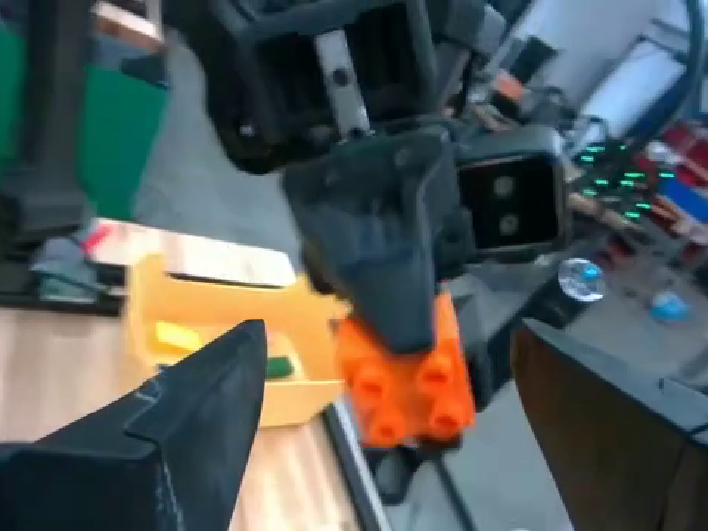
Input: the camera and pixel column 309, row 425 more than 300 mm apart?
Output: Yep
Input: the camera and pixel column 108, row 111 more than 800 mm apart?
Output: Yep
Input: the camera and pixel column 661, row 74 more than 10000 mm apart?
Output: Nope
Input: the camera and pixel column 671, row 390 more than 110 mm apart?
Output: Nope
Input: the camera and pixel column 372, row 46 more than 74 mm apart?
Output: Yep
